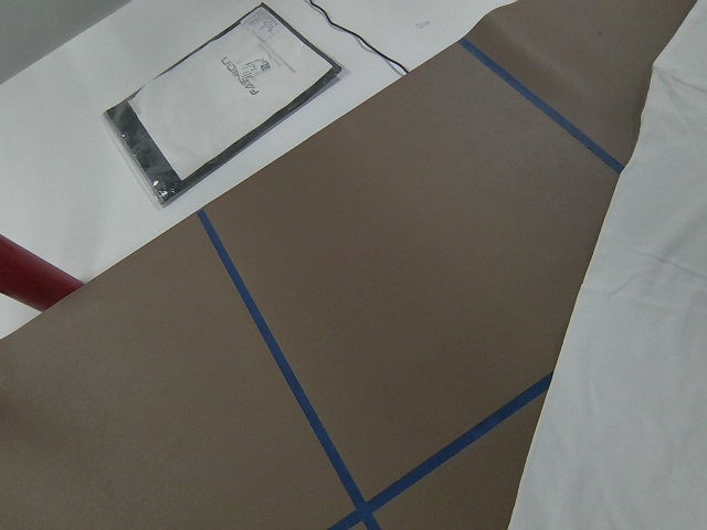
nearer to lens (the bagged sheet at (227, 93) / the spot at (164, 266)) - The spot at (164, 266)
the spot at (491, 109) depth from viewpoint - 24 in
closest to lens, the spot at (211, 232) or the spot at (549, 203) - The spot at (549, 203)
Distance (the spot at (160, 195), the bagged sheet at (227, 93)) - 8 in
